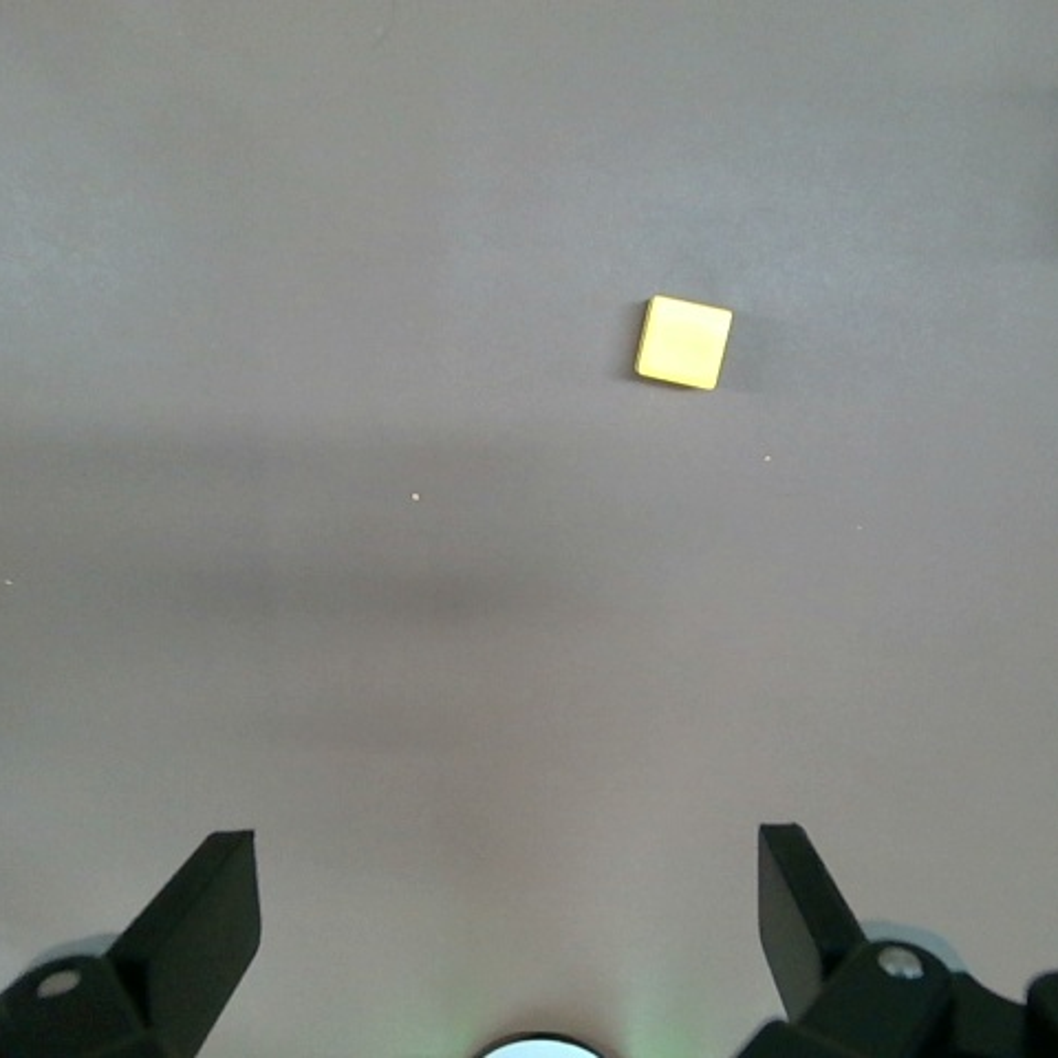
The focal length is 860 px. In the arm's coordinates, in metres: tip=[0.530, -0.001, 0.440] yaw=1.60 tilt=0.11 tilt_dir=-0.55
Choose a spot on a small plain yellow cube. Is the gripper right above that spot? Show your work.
Small plain yellow cube: at (684, 331)
Where the gripper would land: (582, 485)
Offset right in the image ≈ 0.066 m
Offset up in the image ≈ 0.103 m
Image right, in the arm's axes = (cos(yaw), sin(yaw)) = (cos(1.60), sin(1.60)) = (-0.029, 1.000)
Image up, in the arm's axes = (-sin(yaw), cos(yaw)) = (-1.000, -0.029)
Move = offset right * image right + offset up * image up = 0.066 * (-0.029, 1.000) + 0.103 * (-1.000, -0.029) = (-0.105, 0.063) m
Target = tip + move = (0.530, -0.001) + (-0.105, 0.063) = (0.425, 0.062) m
Length of the move = sqrt((-0.105)^2 + 0.063^2) = 0.122 m
Lined up (within 0.02 m)? 0.122 >= 0.02, so no
